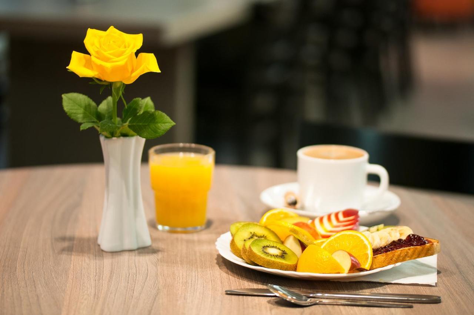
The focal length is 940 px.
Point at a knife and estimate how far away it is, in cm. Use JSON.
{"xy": [346, 296], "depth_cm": 85.0}
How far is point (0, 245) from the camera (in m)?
0.98
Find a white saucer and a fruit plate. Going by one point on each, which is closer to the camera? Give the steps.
White saucer: pixel (364, 212), depth: about 104.1 cm
Fruit plate: pixel (295, 275), depth: about 86.8 cm
Compare the depths: 86.8 < 104.1
Closer to the camera: fruit plate
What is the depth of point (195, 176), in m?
1.04
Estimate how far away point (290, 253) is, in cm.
89.5
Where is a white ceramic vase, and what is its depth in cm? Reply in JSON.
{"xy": [123, 196], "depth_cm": 96.9}
